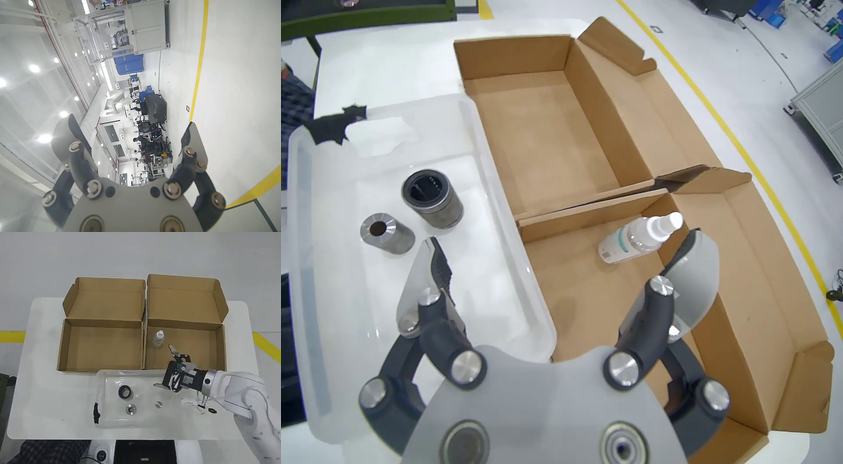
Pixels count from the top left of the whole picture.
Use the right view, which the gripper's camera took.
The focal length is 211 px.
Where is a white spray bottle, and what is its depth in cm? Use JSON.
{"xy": [639, 239], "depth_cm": 21.7}
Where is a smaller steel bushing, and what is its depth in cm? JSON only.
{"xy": [386, 233], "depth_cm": 22.6}
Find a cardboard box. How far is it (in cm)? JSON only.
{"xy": [741, 263], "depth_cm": 31.5}
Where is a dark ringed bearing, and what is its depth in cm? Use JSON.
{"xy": [432, 204], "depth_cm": 22.5}
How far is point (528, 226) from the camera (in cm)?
24.0
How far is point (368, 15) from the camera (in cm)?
60.1
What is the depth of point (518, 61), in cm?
37.9
